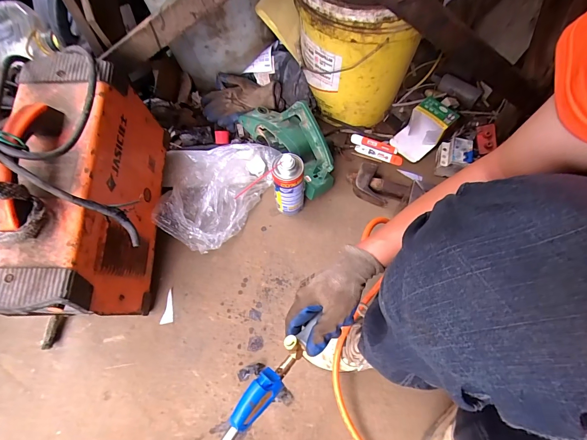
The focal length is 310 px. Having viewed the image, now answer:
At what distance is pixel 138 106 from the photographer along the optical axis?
0.62 metres

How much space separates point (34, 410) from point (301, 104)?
2.587 ft

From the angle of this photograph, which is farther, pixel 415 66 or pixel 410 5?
pixel 415 66

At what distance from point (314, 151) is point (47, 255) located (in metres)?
0.51

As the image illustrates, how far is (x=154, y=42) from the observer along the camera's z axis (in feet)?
1.97

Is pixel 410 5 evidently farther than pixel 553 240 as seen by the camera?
Yes

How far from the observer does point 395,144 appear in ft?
2.64

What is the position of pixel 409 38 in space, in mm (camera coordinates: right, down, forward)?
(220, -345, 591)

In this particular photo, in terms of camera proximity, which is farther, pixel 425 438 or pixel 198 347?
pixel 198 347

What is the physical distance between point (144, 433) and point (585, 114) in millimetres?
763

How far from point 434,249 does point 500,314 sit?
4.0 cm

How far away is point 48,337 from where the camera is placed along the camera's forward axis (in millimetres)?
614

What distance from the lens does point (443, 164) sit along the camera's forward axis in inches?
29.00

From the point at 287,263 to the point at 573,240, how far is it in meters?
0.58

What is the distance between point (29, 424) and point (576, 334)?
0.82 meters

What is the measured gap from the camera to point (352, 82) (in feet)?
2.23

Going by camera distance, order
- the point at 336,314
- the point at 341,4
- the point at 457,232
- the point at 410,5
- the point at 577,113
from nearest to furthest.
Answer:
the point at 457,232 → the point at 577,113 → the point at 336,314 → the point at 410,5 → the point at 341,4

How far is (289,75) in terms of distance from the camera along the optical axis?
81.3cm

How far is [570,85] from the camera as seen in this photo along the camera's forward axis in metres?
0.27

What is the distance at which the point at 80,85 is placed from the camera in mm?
516

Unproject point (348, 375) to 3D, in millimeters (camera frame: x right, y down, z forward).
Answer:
(103, 293, 585)

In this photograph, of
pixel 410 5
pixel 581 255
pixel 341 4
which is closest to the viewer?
pixel 581 255

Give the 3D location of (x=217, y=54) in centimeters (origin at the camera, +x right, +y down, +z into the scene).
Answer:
(-19.5, -42.7, 80.1)
